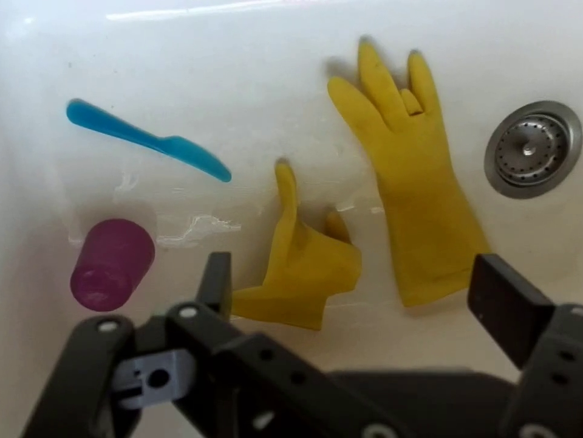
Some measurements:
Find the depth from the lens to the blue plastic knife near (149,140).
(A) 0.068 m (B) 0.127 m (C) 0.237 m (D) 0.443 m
D
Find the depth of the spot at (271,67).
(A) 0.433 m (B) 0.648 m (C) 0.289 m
A
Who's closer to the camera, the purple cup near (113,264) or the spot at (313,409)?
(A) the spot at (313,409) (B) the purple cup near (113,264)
A
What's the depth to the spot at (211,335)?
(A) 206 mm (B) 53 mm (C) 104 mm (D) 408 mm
C
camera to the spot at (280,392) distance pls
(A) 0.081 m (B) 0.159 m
A
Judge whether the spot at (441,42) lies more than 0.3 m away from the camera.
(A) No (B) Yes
B
